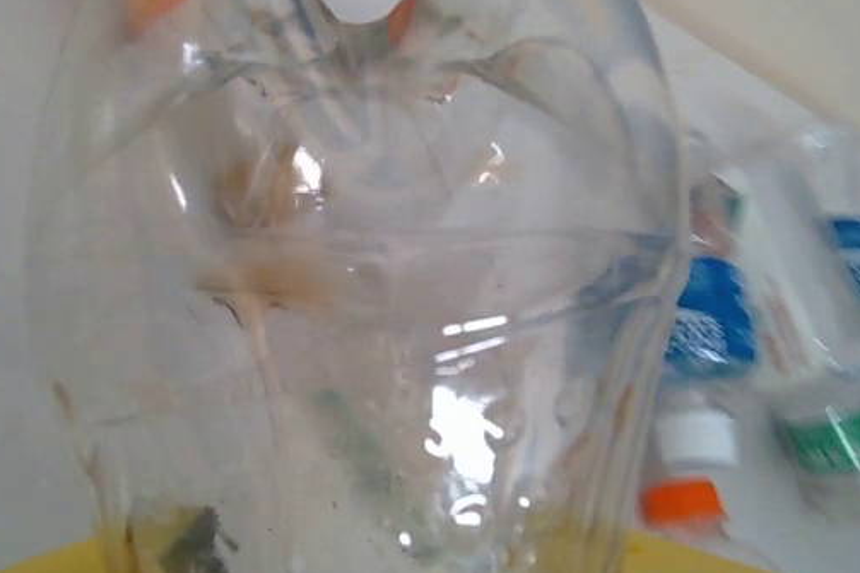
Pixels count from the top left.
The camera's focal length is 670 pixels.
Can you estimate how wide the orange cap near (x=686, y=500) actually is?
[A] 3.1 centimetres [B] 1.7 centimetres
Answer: [B]
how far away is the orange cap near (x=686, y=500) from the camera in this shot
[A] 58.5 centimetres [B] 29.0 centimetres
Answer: [B]
